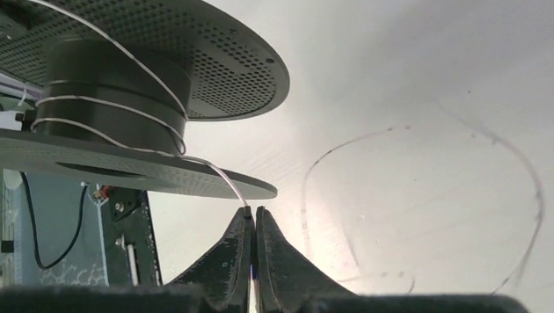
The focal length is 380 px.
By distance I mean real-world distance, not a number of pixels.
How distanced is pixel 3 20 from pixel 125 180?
10.4cm

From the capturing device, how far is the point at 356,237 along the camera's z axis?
33.3 centimetres

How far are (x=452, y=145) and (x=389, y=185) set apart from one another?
5.7cm

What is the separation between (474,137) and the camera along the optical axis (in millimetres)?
293

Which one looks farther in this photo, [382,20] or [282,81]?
[382,20]

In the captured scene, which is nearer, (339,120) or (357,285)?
(357,285)

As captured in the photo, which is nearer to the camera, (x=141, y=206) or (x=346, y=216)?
(x=346, y=216)

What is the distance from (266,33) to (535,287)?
1.162ft

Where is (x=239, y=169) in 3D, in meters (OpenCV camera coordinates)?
(-0.044, 0.015, 0.436)

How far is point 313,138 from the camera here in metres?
0.382

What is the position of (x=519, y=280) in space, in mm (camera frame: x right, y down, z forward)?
(162, 84, 257)

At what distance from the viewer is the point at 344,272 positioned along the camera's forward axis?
13.13 inches

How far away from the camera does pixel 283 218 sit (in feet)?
1.262

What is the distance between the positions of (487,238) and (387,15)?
0.212m

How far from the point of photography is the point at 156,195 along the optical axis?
1.729 feet

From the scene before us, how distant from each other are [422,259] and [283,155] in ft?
0.557

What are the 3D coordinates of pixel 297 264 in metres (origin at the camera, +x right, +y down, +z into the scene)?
(0.005, 0.026, 0.090)

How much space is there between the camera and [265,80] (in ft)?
0.703

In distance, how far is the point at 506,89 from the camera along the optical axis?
0.938ft

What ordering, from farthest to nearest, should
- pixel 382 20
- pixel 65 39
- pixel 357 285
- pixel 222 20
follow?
1. pixel 382 20
2. pixel 357 285
3. pixel 65 39
4. pixel 222 20

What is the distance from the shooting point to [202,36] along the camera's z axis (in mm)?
175

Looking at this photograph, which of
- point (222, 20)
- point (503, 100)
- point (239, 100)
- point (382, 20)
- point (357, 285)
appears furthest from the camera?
point (382, 20)

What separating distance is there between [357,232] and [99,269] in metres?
0.439
